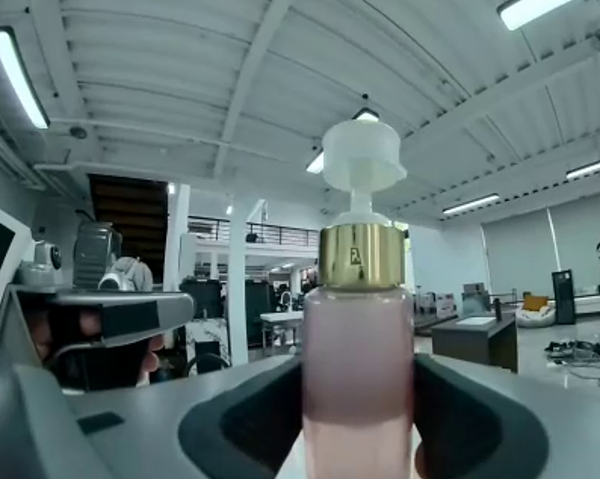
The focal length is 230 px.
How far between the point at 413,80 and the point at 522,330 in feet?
15.111

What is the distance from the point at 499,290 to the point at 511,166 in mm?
3070

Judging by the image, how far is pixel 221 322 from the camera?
258.6 cm

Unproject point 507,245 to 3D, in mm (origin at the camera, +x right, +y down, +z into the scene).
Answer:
(4549, 112, 3740)

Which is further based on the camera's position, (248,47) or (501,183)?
(501,183)

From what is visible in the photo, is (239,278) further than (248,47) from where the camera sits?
Yes

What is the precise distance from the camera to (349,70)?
1655 mm

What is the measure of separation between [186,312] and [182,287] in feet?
11.311

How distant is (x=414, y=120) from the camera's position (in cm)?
211.3

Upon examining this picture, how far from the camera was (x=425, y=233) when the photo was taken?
18.146ft

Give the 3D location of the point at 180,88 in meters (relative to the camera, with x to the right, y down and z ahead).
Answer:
(-1.194, -1.395, 1.939)

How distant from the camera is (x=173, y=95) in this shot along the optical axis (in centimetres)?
202.4

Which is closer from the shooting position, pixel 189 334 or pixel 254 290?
pixel 189 334

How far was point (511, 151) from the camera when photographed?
7.251 feet

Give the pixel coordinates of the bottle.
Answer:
[358,312]

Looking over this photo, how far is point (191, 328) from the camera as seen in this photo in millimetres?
2442

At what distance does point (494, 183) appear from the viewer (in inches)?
113.22

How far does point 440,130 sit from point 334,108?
3.743ft
